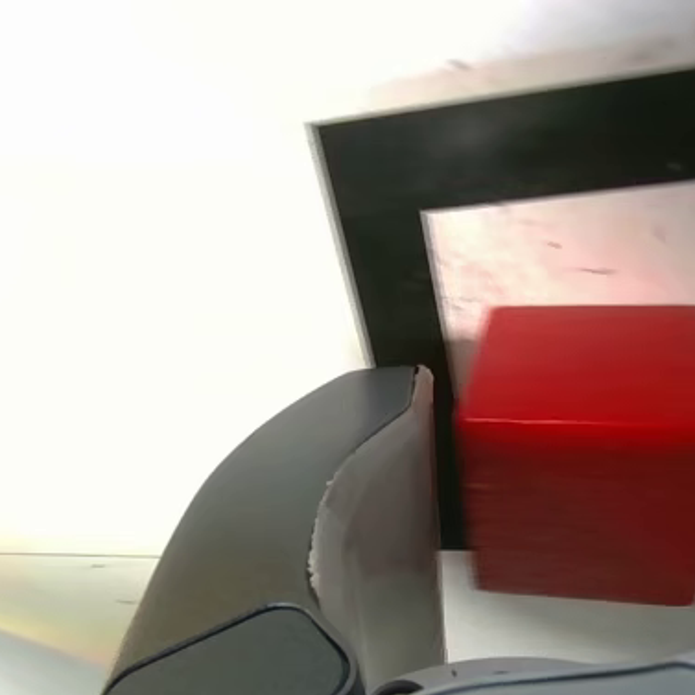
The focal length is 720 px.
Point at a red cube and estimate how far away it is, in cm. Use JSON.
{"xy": [590, 413], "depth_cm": 10.9}
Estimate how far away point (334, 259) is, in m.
0.144
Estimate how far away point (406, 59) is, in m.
0.119
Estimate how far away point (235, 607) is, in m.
0.075
